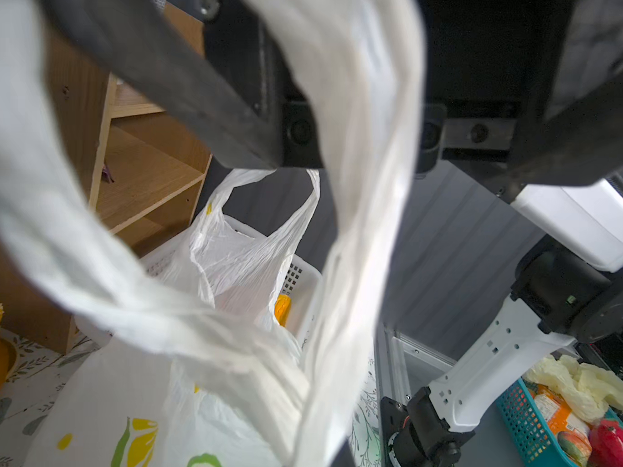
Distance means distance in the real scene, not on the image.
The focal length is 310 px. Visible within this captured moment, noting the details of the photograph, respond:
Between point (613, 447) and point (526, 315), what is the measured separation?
498 mm

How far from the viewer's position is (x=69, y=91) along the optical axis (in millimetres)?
276

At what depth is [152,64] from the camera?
51 mm

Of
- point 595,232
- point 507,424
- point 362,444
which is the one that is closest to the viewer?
point 595,232

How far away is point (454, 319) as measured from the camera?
75.5 cm

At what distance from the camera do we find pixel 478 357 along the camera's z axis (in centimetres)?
39.0

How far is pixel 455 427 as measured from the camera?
1.347ft

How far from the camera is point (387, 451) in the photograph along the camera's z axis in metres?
0.50

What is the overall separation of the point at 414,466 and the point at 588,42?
1.822 feet

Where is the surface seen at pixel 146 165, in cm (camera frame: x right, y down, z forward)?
(-28.8, -11.1, 54.4)

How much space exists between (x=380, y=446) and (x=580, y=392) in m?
0.50

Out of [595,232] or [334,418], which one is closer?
[334,418]

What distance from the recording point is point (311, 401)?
0.243 feet

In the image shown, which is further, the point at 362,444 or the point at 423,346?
the point at 423,346

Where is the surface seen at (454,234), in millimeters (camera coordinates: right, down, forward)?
(312, 3, 660)

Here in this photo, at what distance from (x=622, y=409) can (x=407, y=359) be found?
461 mm

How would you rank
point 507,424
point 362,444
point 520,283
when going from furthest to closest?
point 507,424, point 362,444, point 520,283

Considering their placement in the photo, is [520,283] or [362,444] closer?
[520,283]

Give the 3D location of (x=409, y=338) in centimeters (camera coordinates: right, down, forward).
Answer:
(25.6, 25.7, 79.2)

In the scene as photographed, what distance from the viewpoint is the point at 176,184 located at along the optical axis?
1.788 ft

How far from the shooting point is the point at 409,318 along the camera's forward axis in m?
0.77

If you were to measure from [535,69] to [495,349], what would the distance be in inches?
15.22

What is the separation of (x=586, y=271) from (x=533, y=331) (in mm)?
80
